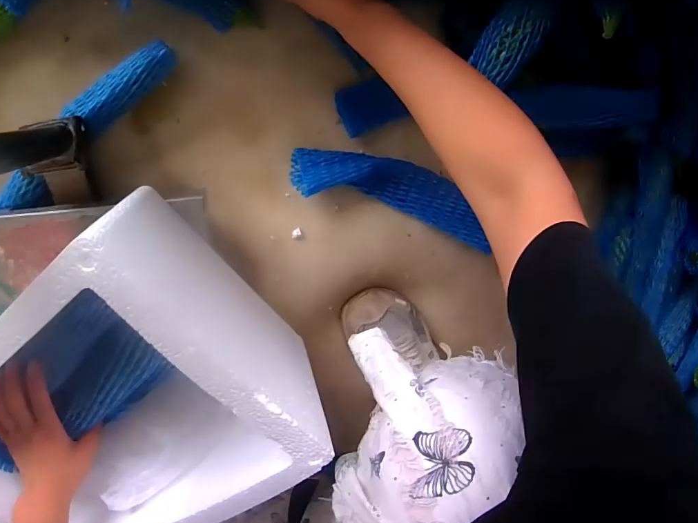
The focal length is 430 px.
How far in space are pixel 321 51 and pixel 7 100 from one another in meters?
0.370

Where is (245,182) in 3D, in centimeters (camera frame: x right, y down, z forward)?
(-11.0, -8.4, 43.9)

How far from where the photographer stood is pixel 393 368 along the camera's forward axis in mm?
291

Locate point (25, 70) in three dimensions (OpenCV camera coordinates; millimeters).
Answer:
(-350, -211, 334)

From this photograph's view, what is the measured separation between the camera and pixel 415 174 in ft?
1.507

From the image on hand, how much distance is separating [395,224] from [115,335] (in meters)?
0.315

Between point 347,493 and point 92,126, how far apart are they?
1.317ft

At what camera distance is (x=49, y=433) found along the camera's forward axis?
28.3cm

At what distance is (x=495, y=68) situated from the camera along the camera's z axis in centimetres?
34.3

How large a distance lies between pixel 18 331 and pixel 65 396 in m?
0.119

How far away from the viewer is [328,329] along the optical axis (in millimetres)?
520

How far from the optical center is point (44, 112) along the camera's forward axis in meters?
0.359

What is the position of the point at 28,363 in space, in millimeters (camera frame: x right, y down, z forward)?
(-239, 92, 256)

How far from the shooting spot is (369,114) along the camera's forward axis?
441 millimetres

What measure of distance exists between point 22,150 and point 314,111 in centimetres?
29.7

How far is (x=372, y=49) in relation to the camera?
0.311 meters

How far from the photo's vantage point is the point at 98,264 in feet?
0.655

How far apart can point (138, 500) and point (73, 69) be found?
45.8 cm
